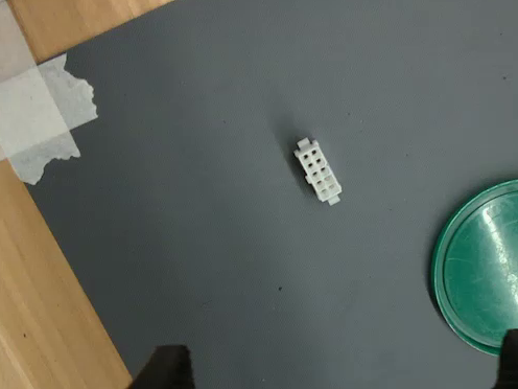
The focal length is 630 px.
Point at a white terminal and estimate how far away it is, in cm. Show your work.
Position in the image: (320, 177)
Endpoints: (301, 140), (334, 203)
Size in the image = sqrt((334 - 301)^2 + (203 - 140)^2) = 71 px
Real size: about 3.3 cm
Depth = focal length * real size / size in the image = 630 * 3.3 / 71 = 29.3 cm
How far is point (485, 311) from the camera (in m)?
0.302
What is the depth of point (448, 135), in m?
0.291
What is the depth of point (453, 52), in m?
0.286
